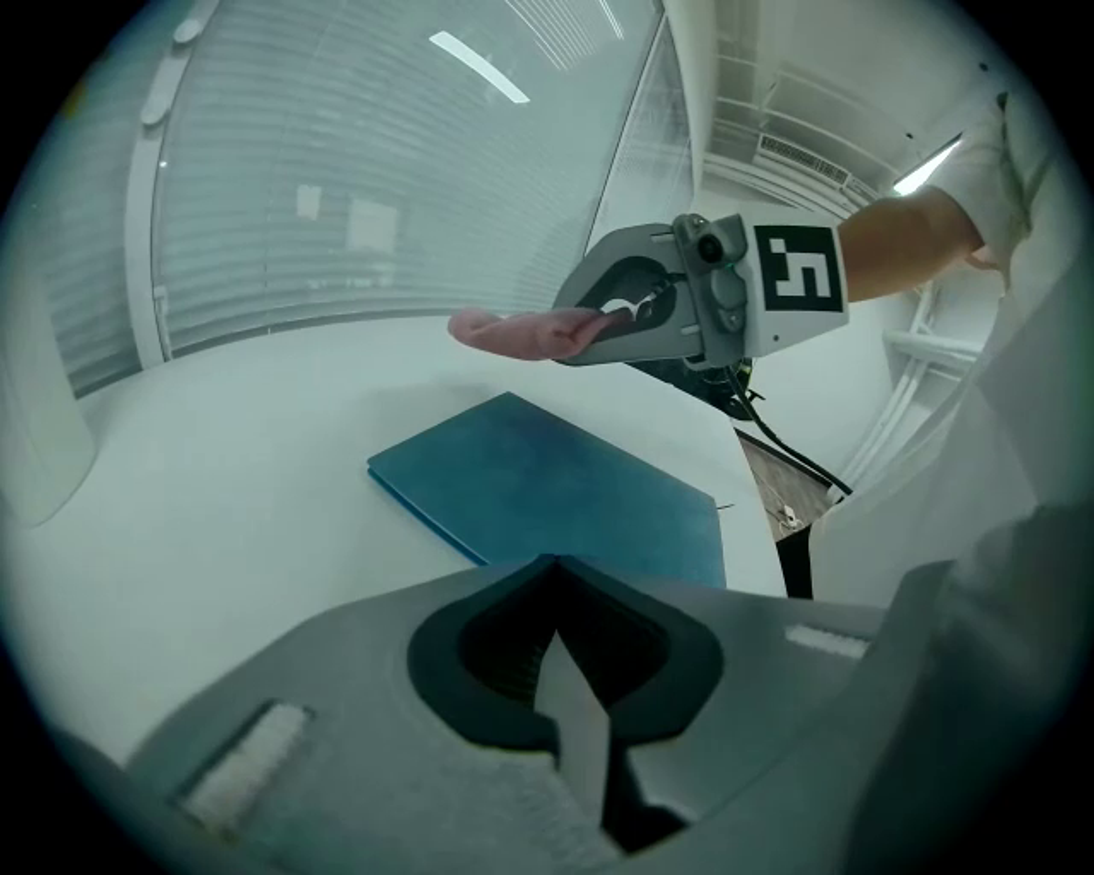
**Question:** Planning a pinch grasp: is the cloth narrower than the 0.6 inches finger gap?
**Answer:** no

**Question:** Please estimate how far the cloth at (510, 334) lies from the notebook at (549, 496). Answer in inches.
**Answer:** 3.9 inches

